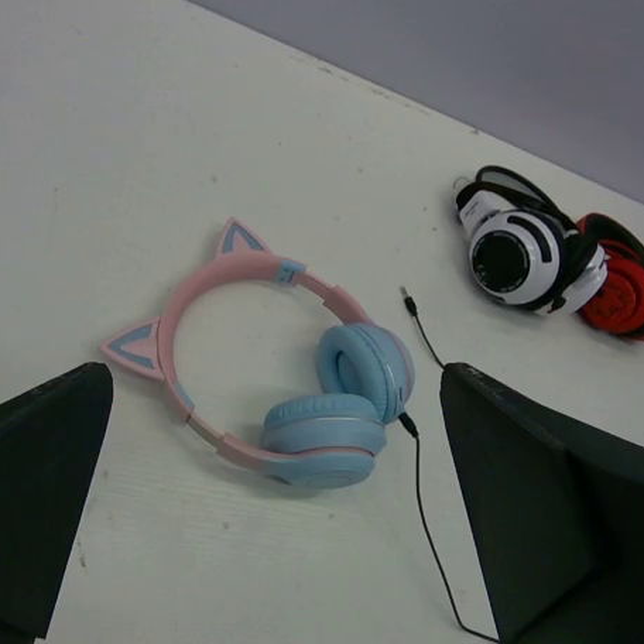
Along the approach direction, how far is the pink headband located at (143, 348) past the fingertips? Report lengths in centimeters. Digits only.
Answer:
15.1
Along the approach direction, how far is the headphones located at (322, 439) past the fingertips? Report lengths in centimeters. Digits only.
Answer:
8.9
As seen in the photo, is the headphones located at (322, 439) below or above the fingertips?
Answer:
below
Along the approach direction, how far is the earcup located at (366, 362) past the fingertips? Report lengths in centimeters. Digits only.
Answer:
15.3
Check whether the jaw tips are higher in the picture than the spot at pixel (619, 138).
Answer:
no
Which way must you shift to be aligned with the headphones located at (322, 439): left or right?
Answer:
right
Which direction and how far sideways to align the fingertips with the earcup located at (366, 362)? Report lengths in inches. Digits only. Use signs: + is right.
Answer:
2.3
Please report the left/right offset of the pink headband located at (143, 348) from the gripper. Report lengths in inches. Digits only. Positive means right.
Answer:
-4.1
